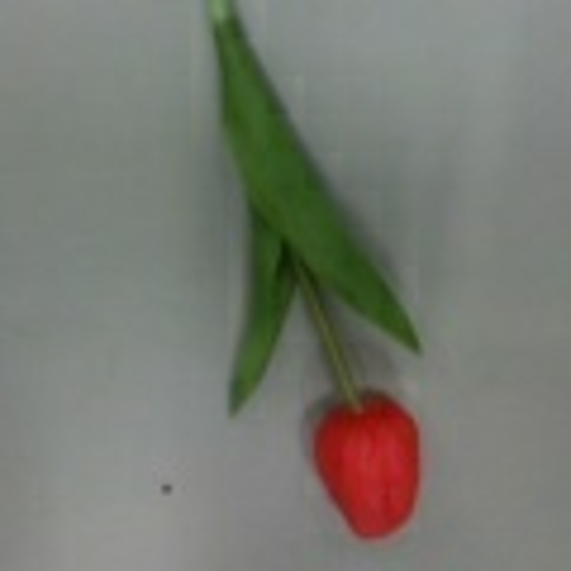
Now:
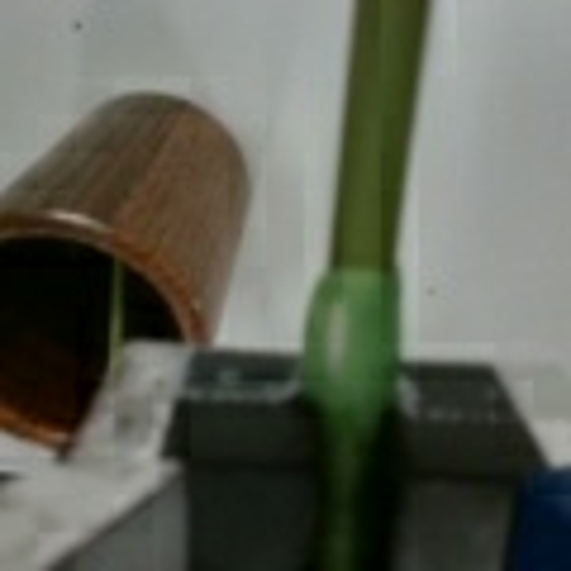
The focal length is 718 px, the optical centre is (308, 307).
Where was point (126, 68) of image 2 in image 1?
out of view
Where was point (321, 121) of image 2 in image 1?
out of view
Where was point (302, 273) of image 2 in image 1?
out of view
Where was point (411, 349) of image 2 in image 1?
out of view
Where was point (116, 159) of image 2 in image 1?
out of view
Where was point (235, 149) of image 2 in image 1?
out of view
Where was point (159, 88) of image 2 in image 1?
out of view
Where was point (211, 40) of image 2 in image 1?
out of view
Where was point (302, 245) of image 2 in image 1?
out of view
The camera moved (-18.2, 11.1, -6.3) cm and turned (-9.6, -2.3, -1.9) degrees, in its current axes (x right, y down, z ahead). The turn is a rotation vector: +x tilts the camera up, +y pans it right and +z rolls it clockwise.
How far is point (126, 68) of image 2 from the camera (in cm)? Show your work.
Match in image 1: out of view, so can't triangulate
Estimated depth ≈ 33.6 cm
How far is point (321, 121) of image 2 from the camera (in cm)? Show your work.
Match in image 1: out of view, so can't triangulate
Estimated depth ≈ 34.1 cm
